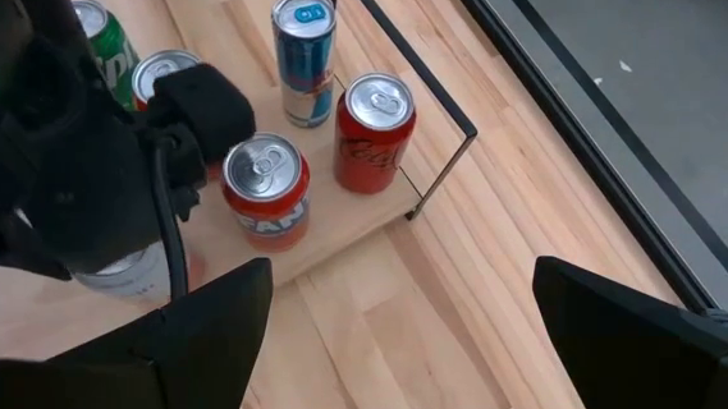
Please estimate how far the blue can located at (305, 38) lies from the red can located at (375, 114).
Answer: Somewhere around 3.4 inches.
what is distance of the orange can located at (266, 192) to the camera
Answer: Roughly 11.5 inches from the viewpoint.
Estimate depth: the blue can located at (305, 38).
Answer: Looks like 13.2 inches.
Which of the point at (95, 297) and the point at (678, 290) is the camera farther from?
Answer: The point at (678, 290) is further.
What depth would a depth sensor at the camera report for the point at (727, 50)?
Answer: Roughly 73.7 inches from the viewpoint.
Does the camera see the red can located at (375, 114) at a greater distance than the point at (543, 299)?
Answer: Yes.
